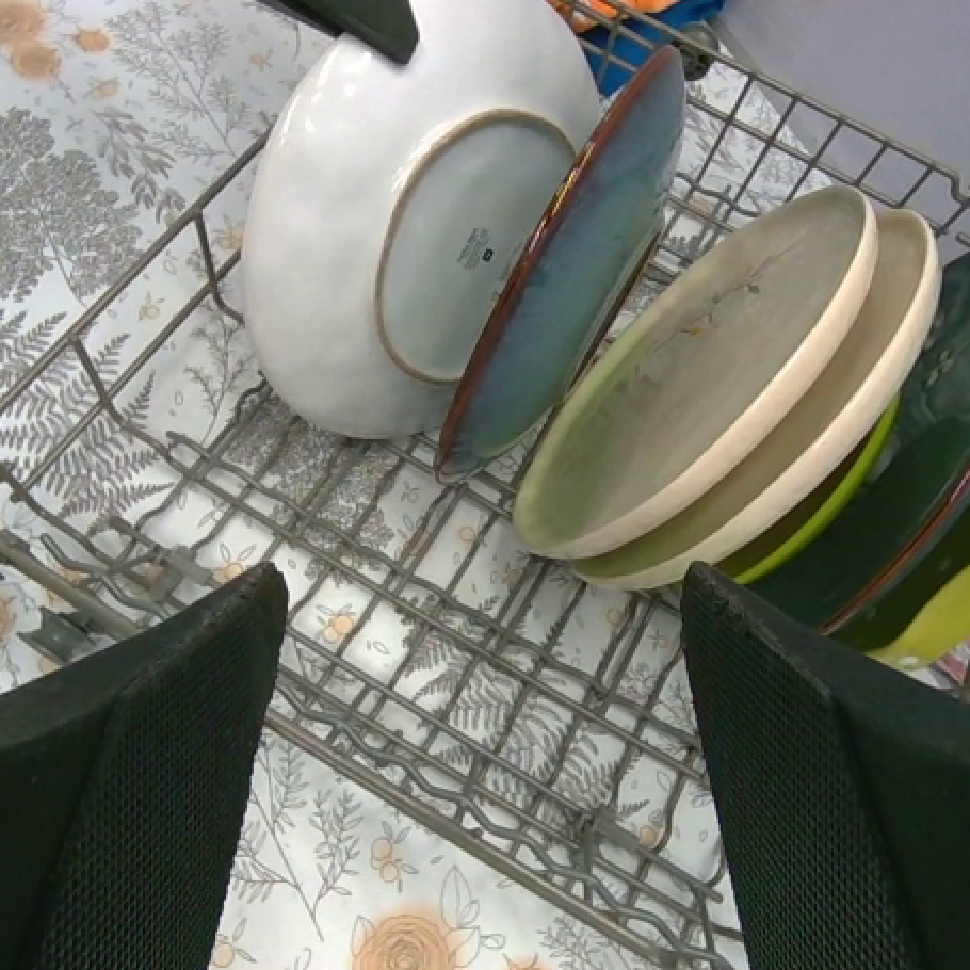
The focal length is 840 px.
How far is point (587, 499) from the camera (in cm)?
37.2
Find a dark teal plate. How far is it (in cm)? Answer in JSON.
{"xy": [585, 256], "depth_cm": 30.1}
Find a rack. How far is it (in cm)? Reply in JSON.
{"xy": [510, 700], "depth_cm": 41.0}
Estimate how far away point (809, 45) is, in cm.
60.0
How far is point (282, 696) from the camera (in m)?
0.389
